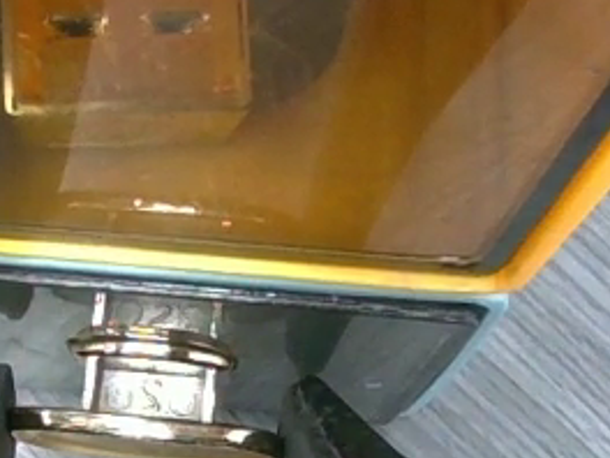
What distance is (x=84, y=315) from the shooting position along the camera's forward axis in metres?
0.128

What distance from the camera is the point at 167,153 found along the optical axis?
0.090 metres

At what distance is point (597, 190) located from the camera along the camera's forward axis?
3.48 inches

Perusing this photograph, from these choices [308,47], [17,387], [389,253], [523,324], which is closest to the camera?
[308,47]

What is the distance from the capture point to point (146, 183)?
0.312ft

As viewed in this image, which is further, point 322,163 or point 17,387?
point 17,387

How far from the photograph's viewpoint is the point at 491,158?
3.35 inches

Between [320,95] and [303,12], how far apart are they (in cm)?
1.1

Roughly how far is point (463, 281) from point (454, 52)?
0.144 feet

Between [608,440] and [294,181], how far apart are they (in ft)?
0.376

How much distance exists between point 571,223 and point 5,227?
0.192ft

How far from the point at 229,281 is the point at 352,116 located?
0.118 ft

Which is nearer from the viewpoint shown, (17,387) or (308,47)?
(308,47)

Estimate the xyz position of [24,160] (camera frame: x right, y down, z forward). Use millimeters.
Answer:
(-27, -6, 92)

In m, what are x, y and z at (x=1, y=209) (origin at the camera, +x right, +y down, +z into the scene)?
(-0.032, -0.002, 0.103)

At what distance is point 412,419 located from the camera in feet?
0.604

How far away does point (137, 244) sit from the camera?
0.110m

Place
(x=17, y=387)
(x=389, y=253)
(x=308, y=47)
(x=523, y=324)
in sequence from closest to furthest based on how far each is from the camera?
(x=308, y=47) < (x=389, y=253) < (x=17, y=387) < (x=523, y=324)

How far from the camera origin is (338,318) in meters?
0.118

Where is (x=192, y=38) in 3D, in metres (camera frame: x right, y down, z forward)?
(-0.008, -0.014, 0.073)

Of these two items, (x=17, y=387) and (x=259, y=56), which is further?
(x=17, y=387)

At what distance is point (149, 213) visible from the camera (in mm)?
102
